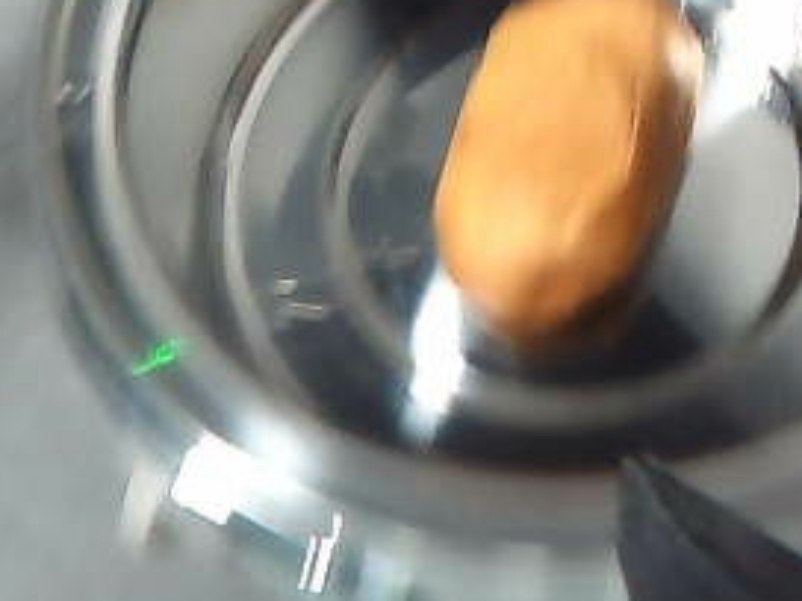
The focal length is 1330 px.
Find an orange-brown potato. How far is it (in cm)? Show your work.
Position in the image: (564, 163)
Opposite edges: (459, 123), (677, 188)
Size in pixels = √((677 - 459)² + (188 - 123)²) = 227 px
Actual size ≈ 5.5 cm
Depth = focal length × actual size / size in pixels = 1330 × 5.5 / 227 = 32.2 cm
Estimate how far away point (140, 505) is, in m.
0.308
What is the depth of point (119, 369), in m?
0.291
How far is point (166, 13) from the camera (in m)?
0.356
